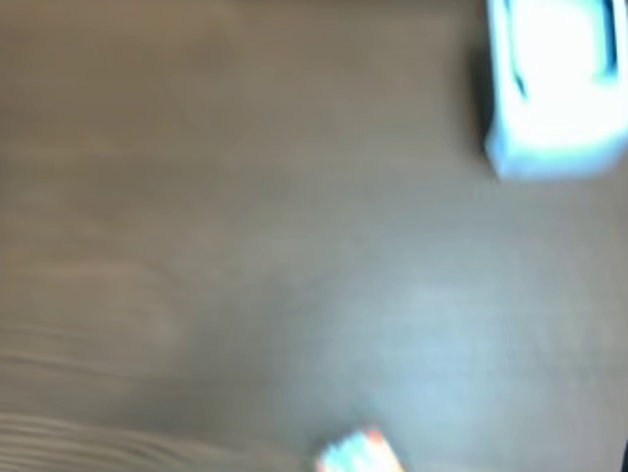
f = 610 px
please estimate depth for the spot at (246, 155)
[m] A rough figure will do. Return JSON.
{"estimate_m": 0.48}
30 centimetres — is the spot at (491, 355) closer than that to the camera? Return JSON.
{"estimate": false}
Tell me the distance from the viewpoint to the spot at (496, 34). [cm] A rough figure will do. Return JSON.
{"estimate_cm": 42}
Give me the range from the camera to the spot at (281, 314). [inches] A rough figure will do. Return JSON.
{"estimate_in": 18}
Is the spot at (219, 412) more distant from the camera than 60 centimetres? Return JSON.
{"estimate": false}
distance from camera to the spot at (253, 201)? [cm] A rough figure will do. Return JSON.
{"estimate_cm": 47}
